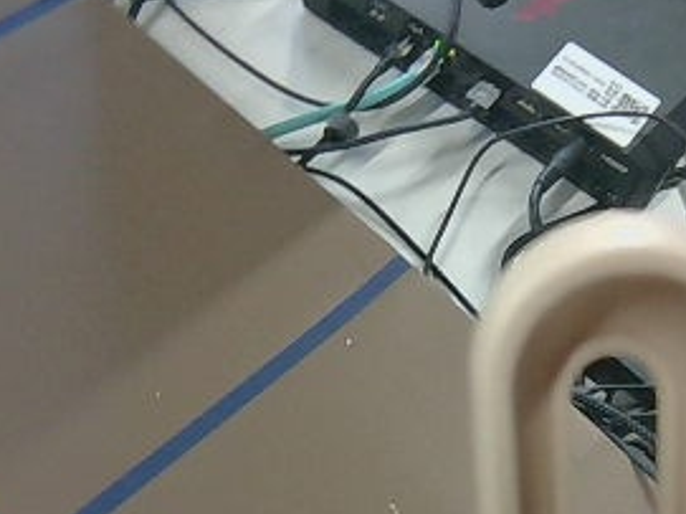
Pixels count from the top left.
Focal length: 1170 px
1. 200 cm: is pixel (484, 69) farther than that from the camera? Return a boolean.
false
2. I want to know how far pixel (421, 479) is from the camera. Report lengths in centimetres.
The camera is 57.4 cm from pixel (421, 479).
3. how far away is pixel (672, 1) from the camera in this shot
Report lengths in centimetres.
Close to 83.7 cm.
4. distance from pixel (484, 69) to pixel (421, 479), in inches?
12.4 in
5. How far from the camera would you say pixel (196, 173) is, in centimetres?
The depth is 67.1 cm.
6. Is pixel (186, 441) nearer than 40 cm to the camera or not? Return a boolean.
false
